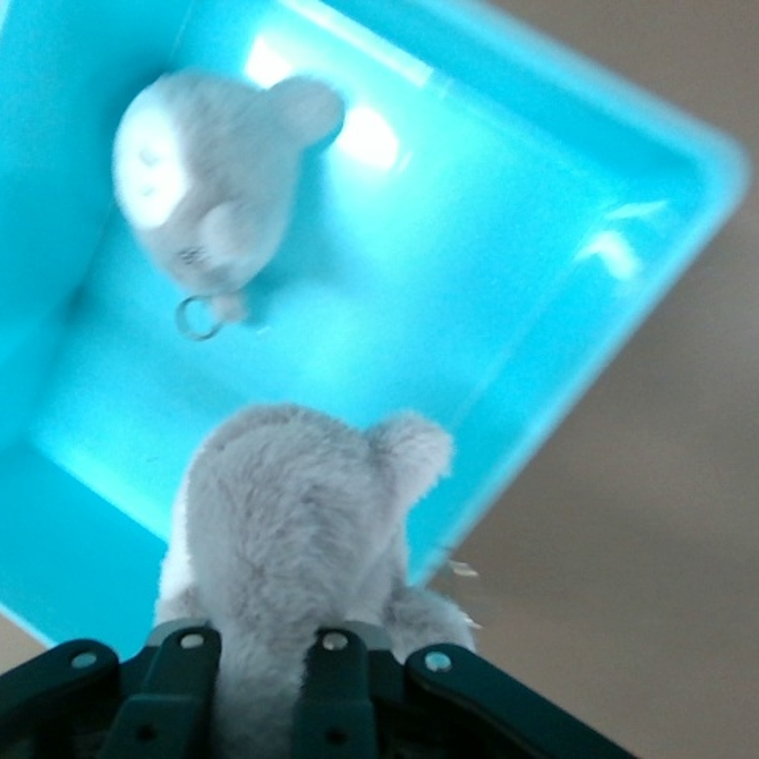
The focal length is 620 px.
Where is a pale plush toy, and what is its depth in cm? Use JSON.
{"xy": [207, 146], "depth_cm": 23.5}
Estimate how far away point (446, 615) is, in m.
0.171
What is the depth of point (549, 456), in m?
0.309
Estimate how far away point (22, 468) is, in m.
0.375
